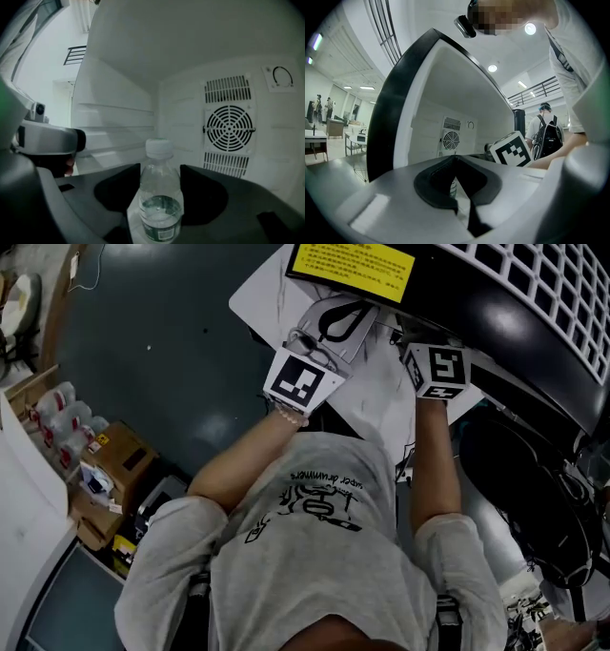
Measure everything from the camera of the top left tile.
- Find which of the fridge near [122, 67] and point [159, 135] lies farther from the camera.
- Point [159, 135].
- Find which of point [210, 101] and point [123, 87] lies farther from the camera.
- Point [123, 87].
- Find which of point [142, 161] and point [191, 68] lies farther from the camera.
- Point [142, 161].
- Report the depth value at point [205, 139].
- Approximately 14 centimetres.
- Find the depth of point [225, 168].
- Approximately 10 centimetres.
